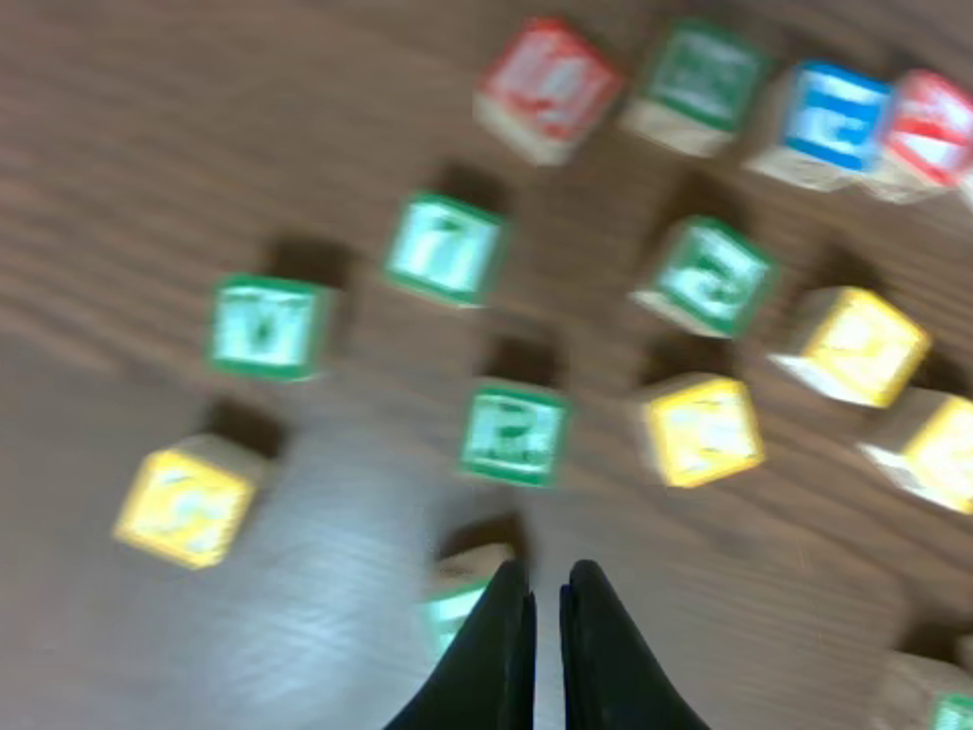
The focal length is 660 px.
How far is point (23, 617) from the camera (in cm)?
23.2
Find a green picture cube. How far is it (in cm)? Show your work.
Location: (444, 252)
Edge pixels: (430, 296), (463, 202)
Size in the image = √((463 − 430)² + (296 − 202)²) = 100 px
Actual size ≈ 3.1 cm
Depth = focal length × actual size / size in the image = 660 × 3.1 / 100 = 20.5 cm
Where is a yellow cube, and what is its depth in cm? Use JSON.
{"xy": [696, 408], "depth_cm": 21.4}
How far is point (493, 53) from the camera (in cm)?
23.2
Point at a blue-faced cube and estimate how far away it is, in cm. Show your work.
Location: (817, 151)
Edge pixels: (776, 112), (878, 146)
Size in the image = √((878 − 776)² + (146 − 112)²) = 108 px
Actual size ≈ 3.5 cm
Depth = focal length × actual size / size in the image = 660 × 3.5 / 108 = 21.4 cm
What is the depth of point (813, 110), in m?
0.21
